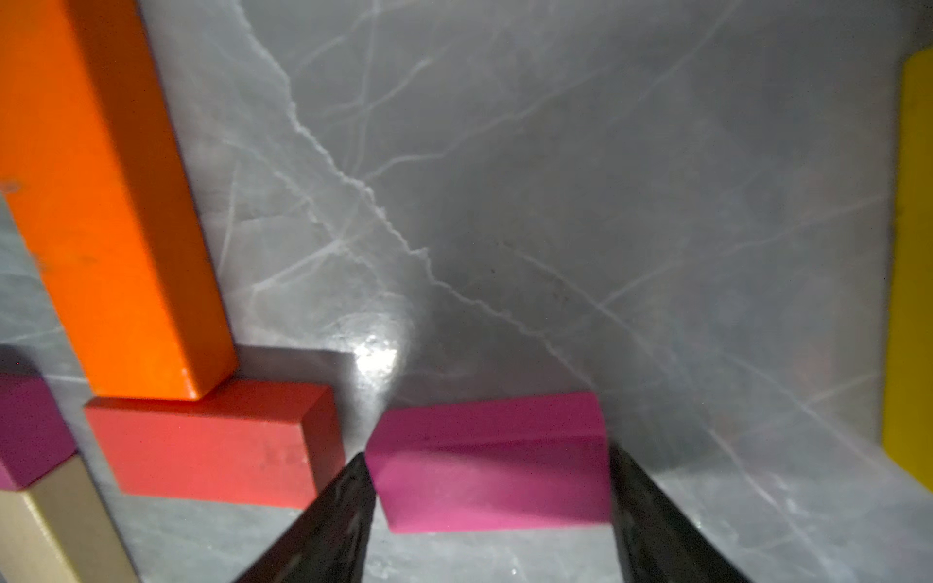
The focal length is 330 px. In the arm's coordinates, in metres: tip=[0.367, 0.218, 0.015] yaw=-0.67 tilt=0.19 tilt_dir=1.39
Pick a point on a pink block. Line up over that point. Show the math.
Pink block: at (485, 474)
Spot straight below the gripper: (478, 472)
Gap right in the image ≈ 0.002 m
Gap up in the image ≈ 0.009 m
Image right, in the arm's axes = (cos(yaw), sin(yaw)) = (cos(-0.67), sin(-0.67)) = (0.784, -0.621)
Image up, in the arm's axes = (-sin(yaw), cos(yaw)) = (0.621, 0.784)
Move = gap right * image right + gap up * image up = 0.002 * (0.784, -0.621) + 0.009 * (0.621, 0.784) = (0.007, 0.006) m
Goal = tip + move = (0.367, 0.218) + (0.007, 0.006) = (0.374, 0.224) m
Length of the move = sqrt(0.007^2 + 0.006^2) = 0.009 m
Lined up to begin with (within 0.02 m)? 0.009 < 0.02, so yes
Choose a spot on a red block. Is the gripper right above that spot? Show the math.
Red block: at (212, 449)
Spot straight below the gripper: (478, 472)
Gap right in the image ≈ -0.071 m
Gap up in the image ≈ 0.011 m
Image right, in the arm's axes = (cos(yaw), sin(yaw)) = (cos(-0.67), sin(-0.67)) = (0.784, -0.621)
Image up, in the arm's axes = (-sin(yaw), cos(yaw)) = (0.621, 0.784)
Move = gap right * image right + gap up * image up = -0.071 * (0.784, -0.621) + 0.011 * (0.621, 0.784) = (-0.049, 0.053) m
Goal = tip + move = (0.367, 0.218) + (-0.049, 0.053) = (0.318, 0.271) m
Length of the move = sqrt((-0.049)^2 + 0.053^2) = 0.072 m
Lined up (within 0.02 m)? 0.072 >= 0.02, so no
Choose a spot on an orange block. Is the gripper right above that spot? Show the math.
Orange block: at (112, 201)
Spot straight below the gripper: (478, 472)
Gap right in the image ≈ -0.075 m
Gap up in the image ≈ 0.072 m
Image right, in the arm's axes = (cos(yaw), sin(yaw)) = (cos(-0.67), sin(-0.67)) = (0.784, -0.621)
Image up, in the arm's axes = (-sin(yaw), cos(yaw)) = (0.621, 0.784)
Move = gap right * image right + gap up * image up = -0.075 * (0.784, -0.621) + 0.072 * (0.621, 0.784) = (-0.014, 0.103) m
Goal = tip + move = (0.367, 0.218) + (-0.014, 0.103) = (0.353, 0.321) m
Length of the move = sqrt((-0.014)^2 + 0.103^2) = 0.104 m
Lined up (within 0.02 m)? 0.104 >= 0.02, so no
